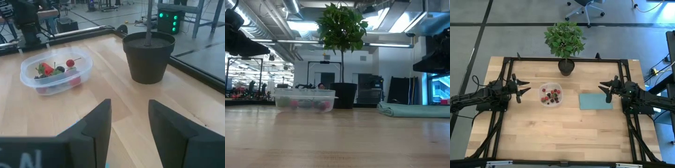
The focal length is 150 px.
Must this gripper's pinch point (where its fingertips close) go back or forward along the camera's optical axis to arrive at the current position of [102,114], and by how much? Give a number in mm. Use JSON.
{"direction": "back", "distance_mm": 30}

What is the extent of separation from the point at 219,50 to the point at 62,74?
268.7 cm

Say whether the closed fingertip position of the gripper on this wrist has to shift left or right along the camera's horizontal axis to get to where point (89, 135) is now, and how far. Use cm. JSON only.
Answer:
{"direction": "left", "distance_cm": 2.3}

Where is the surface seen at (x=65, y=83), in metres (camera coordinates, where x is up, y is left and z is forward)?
(0.001, 0.107, 0.356)

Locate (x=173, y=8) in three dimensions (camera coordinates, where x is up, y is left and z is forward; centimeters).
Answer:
(155.6, -125.0, 305.3)

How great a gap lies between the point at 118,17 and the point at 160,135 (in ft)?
13.862

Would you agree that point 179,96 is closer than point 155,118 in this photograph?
No

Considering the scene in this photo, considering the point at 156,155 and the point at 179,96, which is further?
the point at 179,96

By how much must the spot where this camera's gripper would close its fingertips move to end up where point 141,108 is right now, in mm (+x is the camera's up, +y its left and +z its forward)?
(-29, -42, 183)

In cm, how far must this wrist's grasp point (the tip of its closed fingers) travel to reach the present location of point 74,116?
20.8

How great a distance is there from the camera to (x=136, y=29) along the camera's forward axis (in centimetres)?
328.7

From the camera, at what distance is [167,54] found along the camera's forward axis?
317mm

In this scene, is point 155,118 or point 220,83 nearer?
point 155,118

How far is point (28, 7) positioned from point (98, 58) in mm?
260

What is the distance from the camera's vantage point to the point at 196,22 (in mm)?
2785

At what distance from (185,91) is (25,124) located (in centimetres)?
32.8

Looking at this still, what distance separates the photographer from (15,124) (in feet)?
0.952

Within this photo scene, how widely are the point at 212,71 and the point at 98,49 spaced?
177.7 cm

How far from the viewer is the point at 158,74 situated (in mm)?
347

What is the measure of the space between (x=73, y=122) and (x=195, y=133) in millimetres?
248

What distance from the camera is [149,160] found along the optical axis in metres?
0.203

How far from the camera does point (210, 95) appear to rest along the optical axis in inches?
11.99

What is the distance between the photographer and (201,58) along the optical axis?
2123 mm

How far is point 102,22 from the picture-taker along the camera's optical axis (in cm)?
358.7

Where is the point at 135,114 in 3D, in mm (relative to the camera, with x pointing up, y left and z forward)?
(-57, -42, 281)

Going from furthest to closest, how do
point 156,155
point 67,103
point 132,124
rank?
point 67,103 > point 132,124 > point 156,155

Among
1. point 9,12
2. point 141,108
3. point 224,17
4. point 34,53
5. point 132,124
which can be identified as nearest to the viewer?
point 132,124
